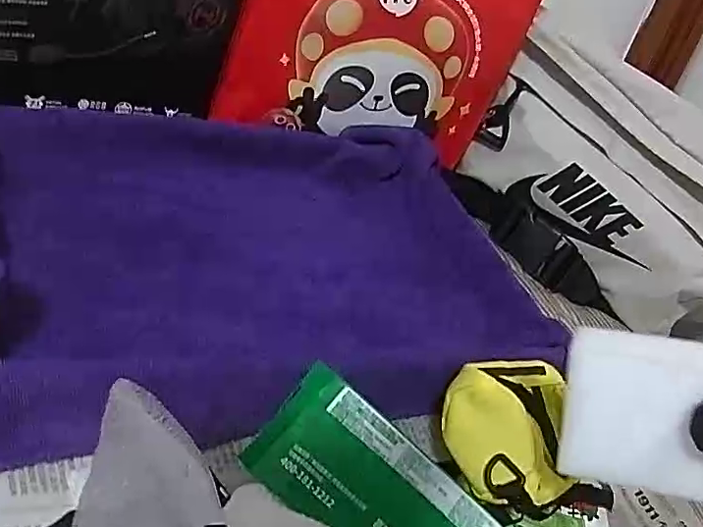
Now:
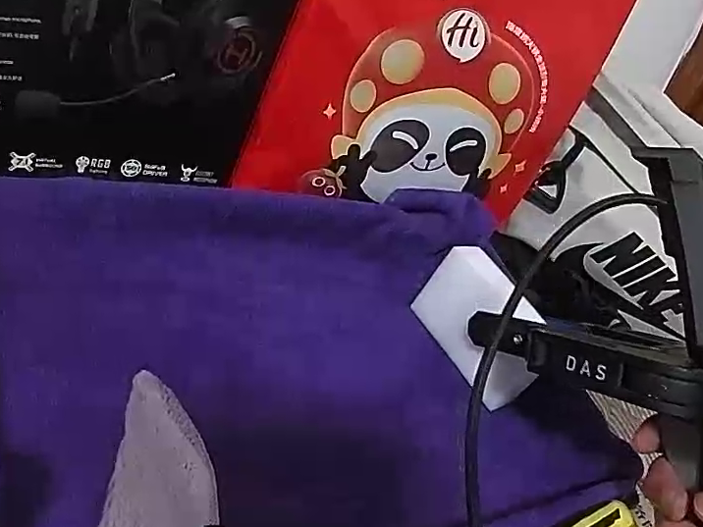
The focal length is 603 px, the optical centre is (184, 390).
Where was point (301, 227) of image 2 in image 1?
[262, 151]
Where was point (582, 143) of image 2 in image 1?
[522, 88]
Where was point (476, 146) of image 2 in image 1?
[419, 89]
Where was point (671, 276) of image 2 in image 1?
[613, 201]
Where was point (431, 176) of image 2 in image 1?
[380, 115]
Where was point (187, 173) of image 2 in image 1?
[169, 113]
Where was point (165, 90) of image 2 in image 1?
[148, 45]
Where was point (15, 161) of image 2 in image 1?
[29, 103]
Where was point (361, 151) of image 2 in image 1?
[315, 93]
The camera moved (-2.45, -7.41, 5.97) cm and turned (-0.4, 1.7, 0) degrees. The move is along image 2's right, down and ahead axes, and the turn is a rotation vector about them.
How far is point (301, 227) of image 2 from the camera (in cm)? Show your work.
Same point in image 1: (262, 151)
Lens distortion: too large to triangulate
Depth: about 32.9 cm
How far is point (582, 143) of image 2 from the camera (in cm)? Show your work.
Same point in image 1: (522, 88)
Lens distortion: too large to triangulate
Depth: about 35.3 cm
